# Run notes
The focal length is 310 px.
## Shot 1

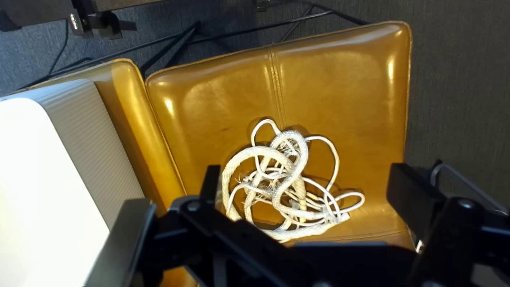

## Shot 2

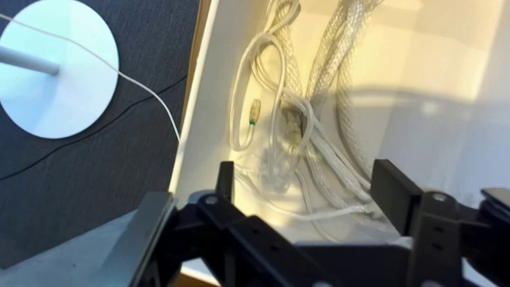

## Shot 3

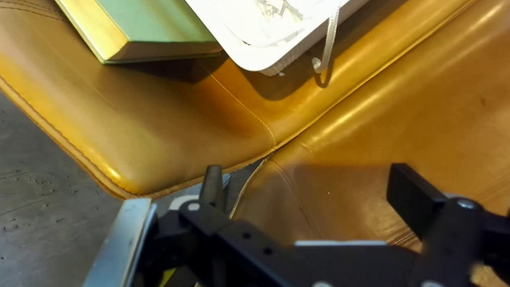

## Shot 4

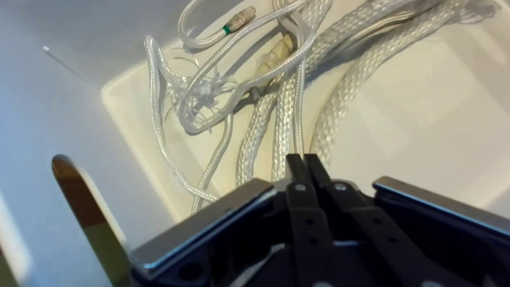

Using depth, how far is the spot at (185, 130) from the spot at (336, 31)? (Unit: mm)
146 mm
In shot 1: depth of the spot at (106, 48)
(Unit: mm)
1201 mm
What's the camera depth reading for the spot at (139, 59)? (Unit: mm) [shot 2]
1163 mm
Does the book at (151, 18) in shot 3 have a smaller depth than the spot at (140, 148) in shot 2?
yes
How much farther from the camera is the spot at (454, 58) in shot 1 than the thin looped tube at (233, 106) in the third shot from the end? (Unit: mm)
888 mm
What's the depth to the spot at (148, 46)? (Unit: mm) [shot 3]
276 mm
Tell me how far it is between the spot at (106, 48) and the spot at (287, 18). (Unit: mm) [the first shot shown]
721 mm
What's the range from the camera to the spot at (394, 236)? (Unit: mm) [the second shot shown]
371 mm
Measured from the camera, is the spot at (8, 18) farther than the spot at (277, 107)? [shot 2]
yes
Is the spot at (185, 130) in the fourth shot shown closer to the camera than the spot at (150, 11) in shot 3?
yes
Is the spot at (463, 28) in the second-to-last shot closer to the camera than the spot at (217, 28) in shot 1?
yes
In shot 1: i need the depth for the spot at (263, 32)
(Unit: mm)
1187 mm
